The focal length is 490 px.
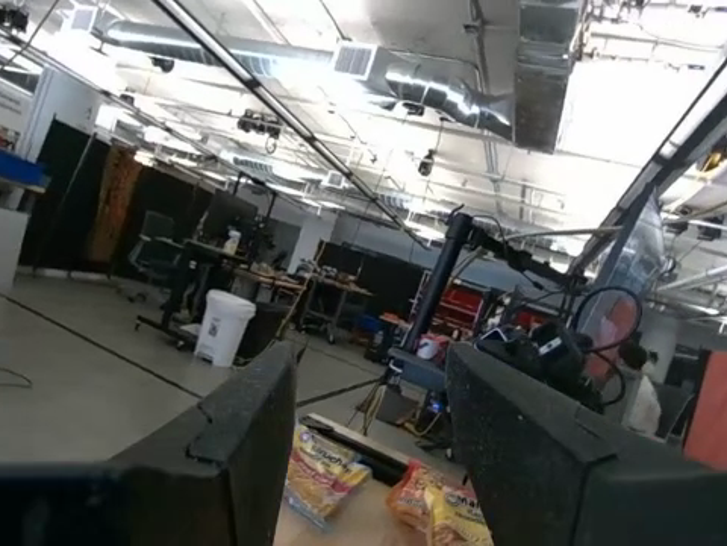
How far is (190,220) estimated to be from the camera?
5.386 meters

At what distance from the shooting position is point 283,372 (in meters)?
0.089

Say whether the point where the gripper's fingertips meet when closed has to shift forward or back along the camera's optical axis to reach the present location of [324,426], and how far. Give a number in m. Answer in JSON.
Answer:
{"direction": "forward", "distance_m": 0.758}

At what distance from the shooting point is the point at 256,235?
5.284m

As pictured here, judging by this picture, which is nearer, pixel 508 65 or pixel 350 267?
pixel 508 65

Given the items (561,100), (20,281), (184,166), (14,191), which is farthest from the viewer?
(184,166)

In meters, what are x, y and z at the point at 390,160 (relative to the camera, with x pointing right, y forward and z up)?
(0.288, 5.628, 1.279)

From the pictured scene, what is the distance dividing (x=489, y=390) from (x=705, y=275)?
5898 millimetres

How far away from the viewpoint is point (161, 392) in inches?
126.94

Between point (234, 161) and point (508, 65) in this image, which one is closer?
point (508, 65)

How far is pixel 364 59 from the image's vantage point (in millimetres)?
3721

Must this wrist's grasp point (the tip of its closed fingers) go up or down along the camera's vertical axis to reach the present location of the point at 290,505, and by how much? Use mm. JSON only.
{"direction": "down", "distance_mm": 262}

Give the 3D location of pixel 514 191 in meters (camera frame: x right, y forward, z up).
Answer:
(1.648, 5.547, 0.892)

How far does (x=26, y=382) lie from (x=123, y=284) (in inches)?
112.76

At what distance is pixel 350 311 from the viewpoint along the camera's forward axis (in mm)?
5962

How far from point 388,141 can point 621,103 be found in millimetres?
2518

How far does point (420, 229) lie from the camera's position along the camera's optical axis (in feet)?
18.935

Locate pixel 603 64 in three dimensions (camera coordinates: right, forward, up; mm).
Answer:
(1423, 3023, 1240)

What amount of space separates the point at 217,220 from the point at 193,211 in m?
0.306

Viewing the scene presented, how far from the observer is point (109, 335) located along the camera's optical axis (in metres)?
4.041

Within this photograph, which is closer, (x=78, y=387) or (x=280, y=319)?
(x=78, y=387)

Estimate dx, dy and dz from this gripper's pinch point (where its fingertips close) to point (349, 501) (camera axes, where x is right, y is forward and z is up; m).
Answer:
(-0.022, 0.545, -0.286)

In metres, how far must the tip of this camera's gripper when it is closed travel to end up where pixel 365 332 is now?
5.933

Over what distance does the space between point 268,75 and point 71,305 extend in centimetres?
287.2

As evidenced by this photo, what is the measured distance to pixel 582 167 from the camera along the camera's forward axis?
177.81 inches

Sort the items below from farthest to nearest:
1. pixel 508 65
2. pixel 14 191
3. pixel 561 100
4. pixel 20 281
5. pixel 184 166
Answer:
pixel 184 166 > pixel 20 281 > pixel 14 191 > pixel 508 65 > pixel 561 100

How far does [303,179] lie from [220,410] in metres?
5.737
